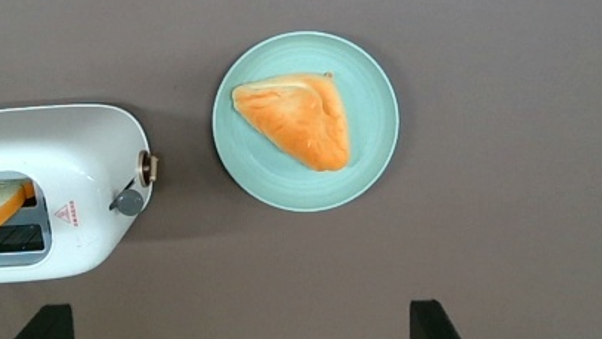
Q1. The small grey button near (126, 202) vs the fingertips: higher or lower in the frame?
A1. In the frame, the small grey button near (126, 202) appears higher than the fingertips.

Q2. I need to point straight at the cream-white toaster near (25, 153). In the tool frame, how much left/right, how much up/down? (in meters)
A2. Shift 0.212 m left and 0.033 m down.

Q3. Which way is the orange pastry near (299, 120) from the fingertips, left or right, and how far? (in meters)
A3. 0.024 m right, more or less.

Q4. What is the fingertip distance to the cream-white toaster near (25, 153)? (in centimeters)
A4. Something like 39.3 cm.

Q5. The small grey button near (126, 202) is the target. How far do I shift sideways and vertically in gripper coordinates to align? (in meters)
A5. It's 0.132 m left and 0.081 m down in the gripper's frame.

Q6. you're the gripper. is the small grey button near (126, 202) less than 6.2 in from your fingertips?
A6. No

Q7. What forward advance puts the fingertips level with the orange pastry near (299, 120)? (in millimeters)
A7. Approx. 435 mm.

